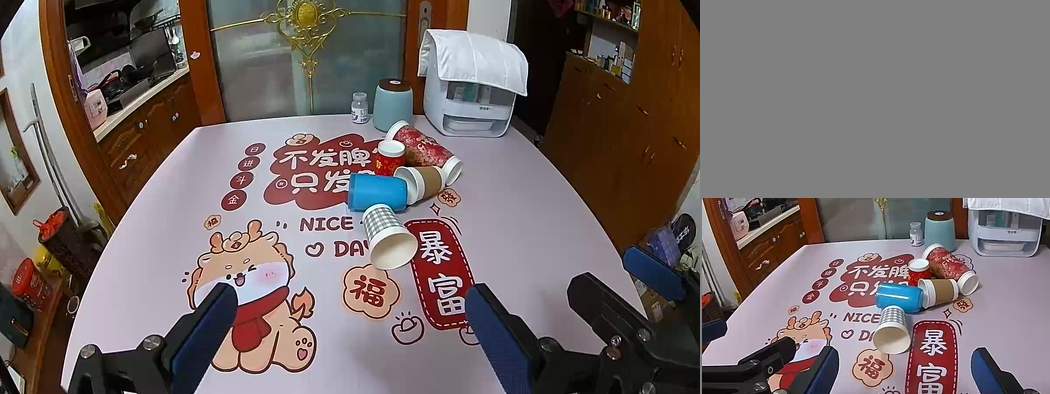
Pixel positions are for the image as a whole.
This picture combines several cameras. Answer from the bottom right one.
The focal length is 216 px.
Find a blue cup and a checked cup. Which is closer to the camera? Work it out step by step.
Blue cup: at (899, 298), depth ~ 49.0 cm
Checked cup: at (894, 329), depth ~ 40.7 cm
Compare the depths: 40.7 < 49.0
Answer: checked cup
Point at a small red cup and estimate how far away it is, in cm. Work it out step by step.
Location: (918, 272)
Endpoints: (908, 273), (930, 271)
Apparent size = sqrt((930 - 908)**2 + (273 - 271)**2) = 22 px
Physical size ~ 5.8 cm
Distance from the camera = focal length * physical size / apparent size = 216 * 5.8 / 22 = 56.9 cm
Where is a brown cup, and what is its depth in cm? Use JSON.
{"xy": [939, 292], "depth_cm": 49.7}
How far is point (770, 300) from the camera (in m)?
0.62
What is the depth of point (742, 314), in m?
0.58
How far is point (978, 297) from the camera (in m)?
0.54
